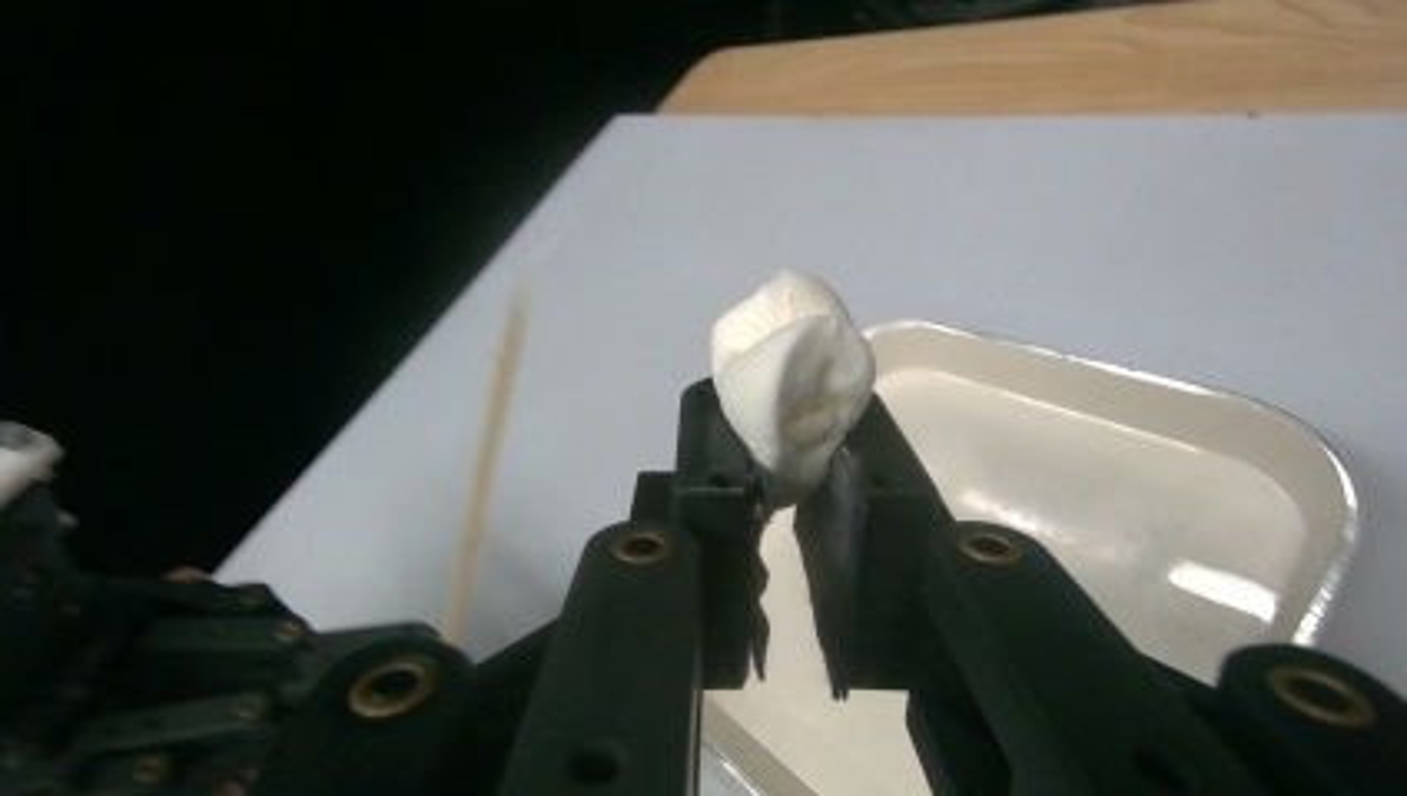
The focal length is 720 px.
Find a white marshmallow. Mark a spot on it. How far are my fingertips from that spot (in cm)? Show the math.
Where the fingertips would meet: at (759, 439), depth: about 11.2 cm
White marshmallow: at (794, 386), depth: about 9.1 cm
Ahead = object depth - fingertip depth = 9.1 - 11.2 = -2.1 cm
Right of the fingertips: about 0.3 cm
Down from the fingertips: about -0.8 cm
Total distance = sqrt(ahead^2 + right^2 + down^2) = sqrt((-2.1)^2 + 0.3^2 + (-0.8)^2) = 2.3 cm
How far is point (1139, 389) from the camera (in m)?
0.198
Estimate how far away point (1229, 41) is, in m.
0.298
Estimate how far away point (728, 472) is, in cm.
8.5
